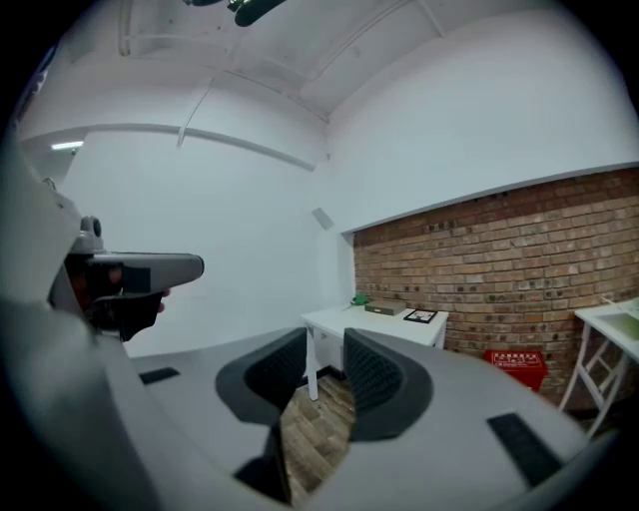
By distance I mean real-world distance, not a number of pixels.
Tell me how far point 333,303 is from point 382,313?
50.4 centimetres

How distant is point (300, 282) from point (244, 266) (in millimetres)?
474

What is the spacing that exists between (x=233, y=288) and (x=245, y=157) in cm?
108.3

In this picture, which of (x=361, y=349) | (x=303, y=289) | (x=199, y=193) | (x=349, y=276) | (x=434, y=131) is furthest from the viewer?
(x=349, y=276)

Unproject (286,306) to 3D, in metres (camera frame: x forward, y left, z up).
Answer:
(1.149, 0.307, -0.426)

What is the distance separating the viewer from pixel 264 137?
1.143 m

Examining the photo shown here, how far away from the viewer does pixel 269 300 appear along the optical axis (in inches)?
42.22

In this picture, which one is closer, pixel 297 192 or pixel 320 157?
pixel 297 192

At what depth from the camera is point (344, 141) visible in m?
1.379

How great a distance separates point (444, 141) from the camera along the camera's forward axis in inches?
25.65

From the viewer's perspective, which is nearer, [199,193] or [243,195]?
[199,193]

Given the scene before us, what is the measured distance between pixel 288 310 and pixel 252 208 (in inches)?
34.06

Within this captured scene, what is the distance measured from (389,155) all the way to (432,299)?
1.091 meters

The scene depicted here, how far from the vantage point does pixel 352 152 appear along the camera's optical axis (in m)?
1.287

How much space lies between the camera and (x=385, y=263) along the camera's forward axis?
1176 mm

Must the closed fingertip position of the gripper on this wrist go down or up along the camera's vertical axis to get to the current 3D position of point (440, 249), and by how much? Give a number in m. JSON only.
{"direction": "up", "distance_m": 0.084}

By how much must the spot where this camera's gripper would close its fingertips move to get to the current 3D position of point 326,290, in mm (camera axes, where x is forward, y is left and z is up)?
(1301, -31, -302)

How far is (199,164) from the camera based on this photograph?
843 mm

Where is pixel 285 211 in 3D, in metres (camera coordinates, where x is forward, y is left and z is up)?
(1.262, 0.343, 0.371)

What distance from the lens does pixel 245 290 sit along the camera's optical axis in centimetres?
97.8

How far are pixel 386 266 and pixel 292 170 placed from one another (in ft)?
4.120

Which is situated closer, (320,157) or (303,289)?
(303,289)

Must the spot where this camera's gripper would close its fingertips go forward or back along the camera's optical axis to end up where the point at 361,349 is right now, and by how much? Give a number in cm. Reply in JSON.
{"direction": "back", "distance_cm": 2.6}

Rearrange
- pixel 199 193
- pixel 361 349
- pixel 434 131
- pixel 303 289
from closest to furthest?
pixel 361 349
pixel 434 131
pixel 199 193
pixel 303 289

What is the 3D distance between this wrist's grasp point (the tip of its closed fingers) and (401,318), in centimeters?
89.7

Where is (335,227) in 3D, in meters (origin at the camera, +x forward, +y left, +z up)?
(1.404, -0.109, 0.252)

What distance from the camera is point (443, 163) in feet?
2.236
